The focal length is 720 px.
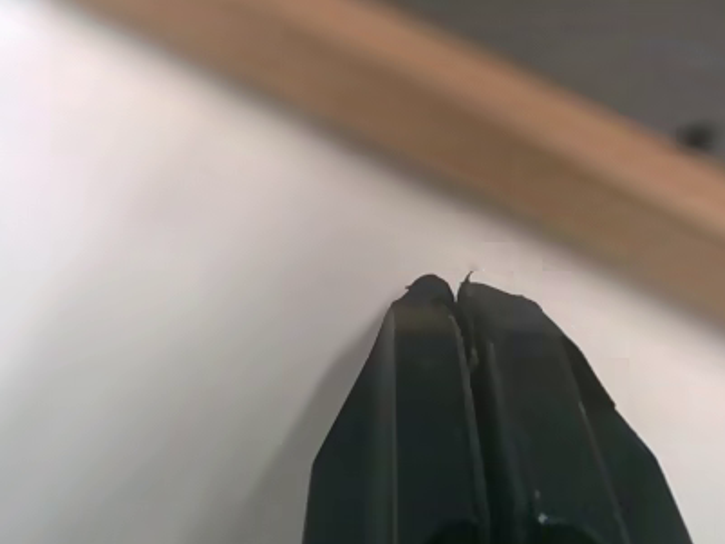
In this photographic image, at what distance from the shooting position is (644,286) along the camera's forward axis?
0.361 ft

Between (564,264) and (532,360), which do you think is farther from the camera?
(564,264)

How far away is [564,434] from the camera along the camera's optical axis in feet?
0.207

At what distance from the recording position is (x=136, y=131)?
11.1cm

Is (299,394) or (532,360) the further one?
(299,394)

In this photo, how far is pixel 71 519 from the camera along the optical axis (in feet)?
0.292

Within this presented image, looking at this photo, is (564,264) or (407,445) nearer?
(407,445)

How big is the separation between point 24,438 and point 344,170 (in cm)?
5.8

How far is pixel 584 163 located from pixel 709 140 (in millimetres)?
20

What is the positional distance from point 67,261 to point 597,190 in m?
0.074

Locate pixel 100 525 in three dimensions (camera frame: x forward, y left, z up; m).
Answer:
(0.089, 0.032, -0.031)

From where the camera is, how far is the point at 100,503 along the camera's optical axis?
0.090 metres

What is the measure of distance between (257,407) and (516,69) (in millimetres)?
57

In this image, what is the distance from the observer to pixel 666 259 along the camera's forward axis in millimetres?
98

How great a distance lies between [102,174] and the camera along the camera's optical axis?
0.354ft

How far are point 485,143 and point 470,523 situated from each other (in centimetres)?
5.5

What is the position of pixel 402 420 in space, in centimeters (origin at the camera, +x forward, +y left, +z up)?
(6.5, -0.4, -1.3)

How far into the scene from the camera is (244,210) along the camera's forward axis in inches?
4.24

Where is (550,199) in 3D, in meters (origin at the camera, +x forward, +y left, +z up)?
(0.099, -0.026, 0.010)

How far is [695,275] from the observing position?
0.324 feet
